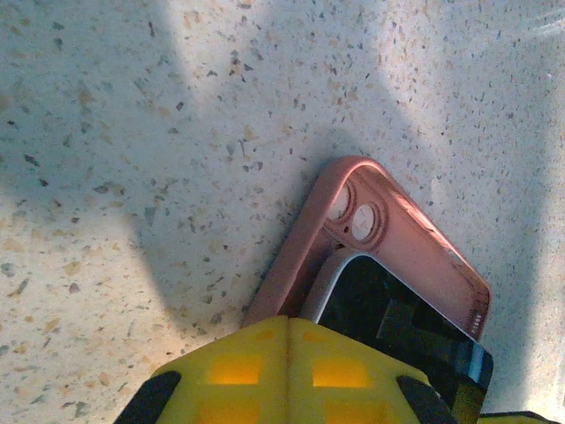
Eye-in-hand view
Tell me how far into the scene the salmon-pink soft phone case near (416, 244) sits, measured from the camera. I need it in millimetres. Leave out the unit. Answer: 152
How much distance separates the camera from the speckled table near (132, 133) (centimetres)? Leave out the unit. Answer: 7.8
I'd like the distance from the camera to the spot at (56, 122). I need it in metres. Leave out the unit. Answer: 0.069
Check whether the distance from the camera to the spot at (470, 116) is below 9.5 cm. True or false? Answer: false
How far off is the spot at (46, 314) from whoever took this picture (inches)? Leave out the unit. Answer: 2.8
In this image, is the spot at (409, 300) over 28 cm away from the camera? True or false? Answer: false
